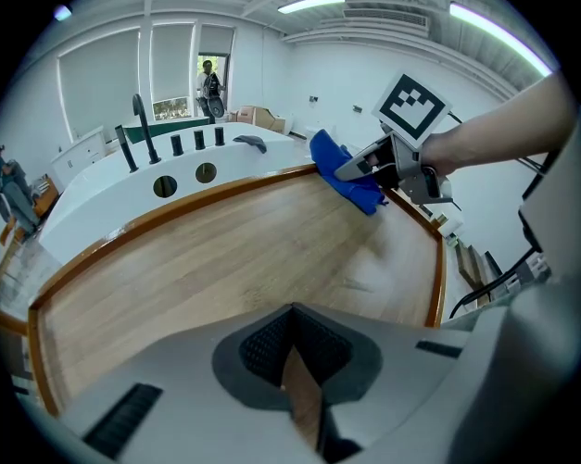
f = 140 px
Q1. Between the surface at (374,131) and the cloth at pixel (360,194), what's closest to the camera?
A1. The cloth at pixel (360,194).

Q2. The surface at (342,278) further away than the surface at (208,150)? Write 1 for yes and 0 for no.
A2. 0

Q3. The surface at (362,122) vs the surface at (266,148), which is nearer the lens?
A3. The surface at (266,148).

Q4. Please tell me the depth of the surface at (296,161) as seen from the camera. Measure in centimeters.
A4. 210.0 centimetres.

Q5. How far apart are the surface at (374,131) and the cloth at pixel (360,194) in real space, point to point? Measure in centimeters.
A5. 313.9 centimetres.

